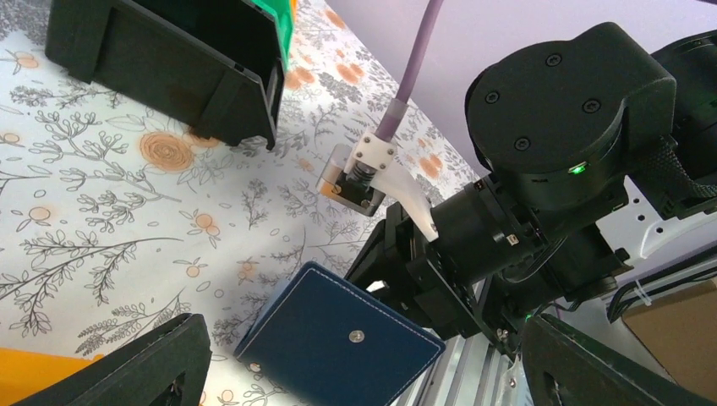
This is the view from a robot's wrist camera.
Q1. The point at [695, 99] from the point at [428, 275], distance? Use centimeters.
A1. It's about 15.6 cm.

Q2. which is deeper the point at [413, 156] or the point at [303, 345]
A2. The point at [413, 156], I'd say.

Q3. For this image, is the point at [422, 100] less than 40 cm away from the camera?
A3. No.

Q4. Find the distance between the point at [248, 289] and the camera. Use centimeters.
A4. It's about 26.4 cm away.

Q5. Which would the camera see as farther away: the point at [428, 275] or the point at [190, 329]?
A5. That would be the point at [428, 275].

